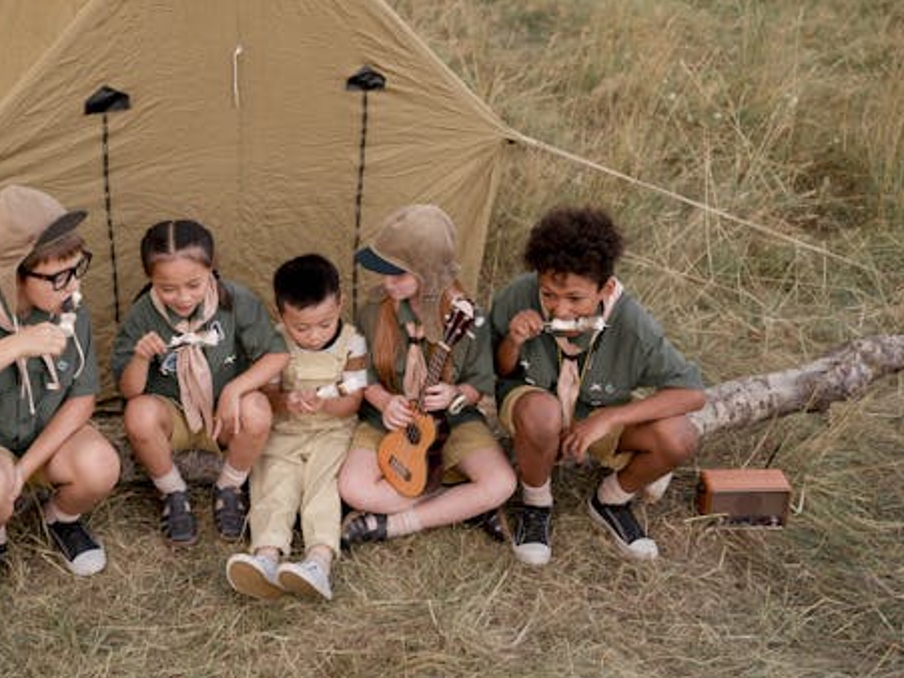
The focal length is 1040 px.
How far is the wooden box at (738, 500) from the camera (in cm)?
306.6
